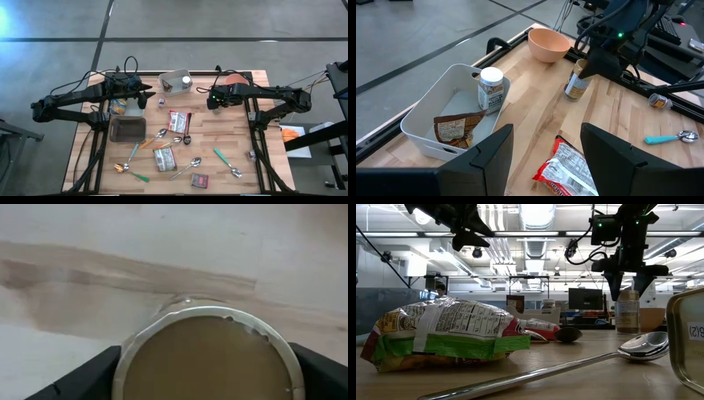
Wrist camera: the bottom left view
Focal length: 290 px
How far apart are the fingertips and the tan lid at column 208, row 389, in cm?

About 2.3cm.

